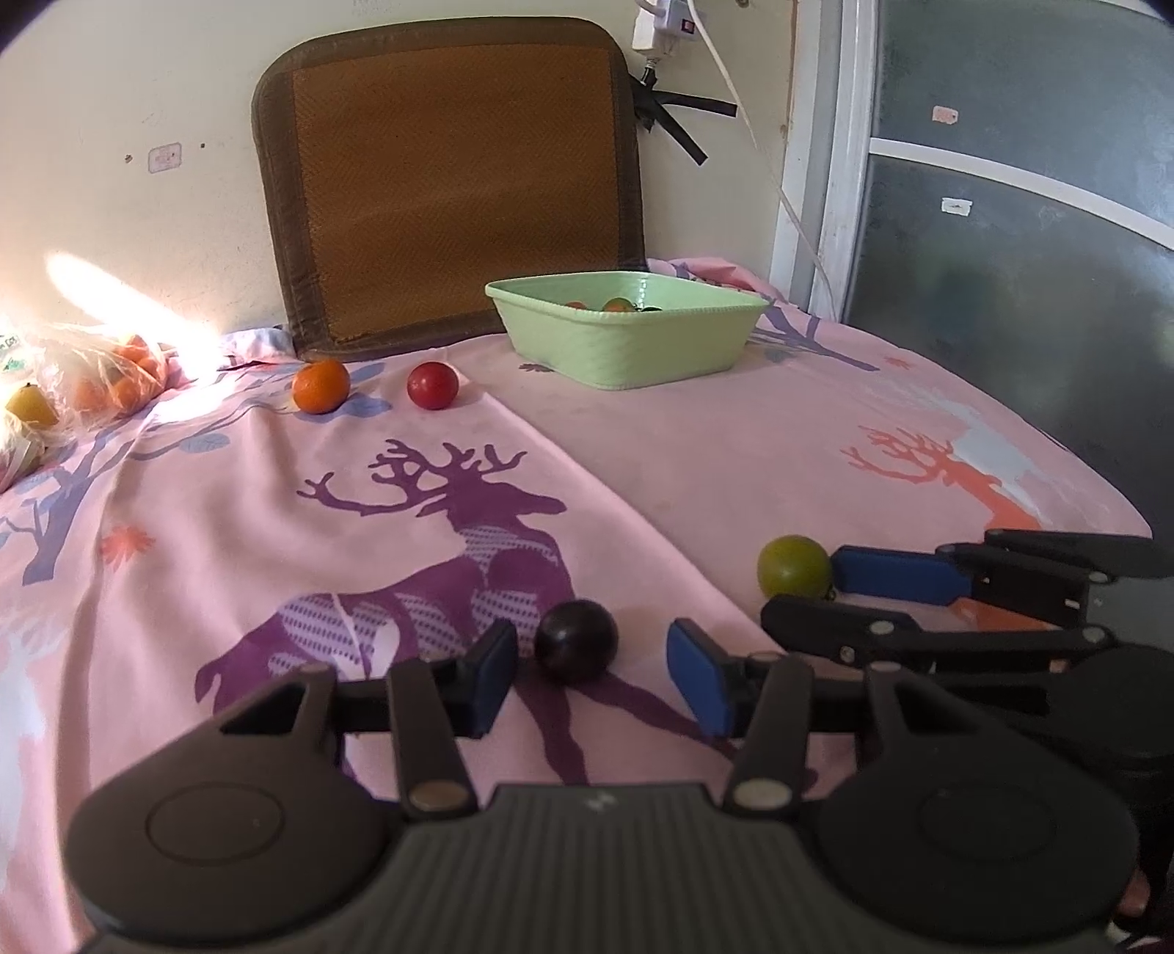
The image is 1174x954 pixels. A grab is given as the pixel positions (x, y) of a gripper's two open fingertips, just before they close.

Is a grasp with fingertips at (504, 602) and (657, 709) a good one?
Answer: Yes

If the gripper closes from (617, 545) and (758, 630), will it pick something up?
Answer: No

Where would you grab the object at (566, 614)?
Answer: [[497, 646], [652, 657]]

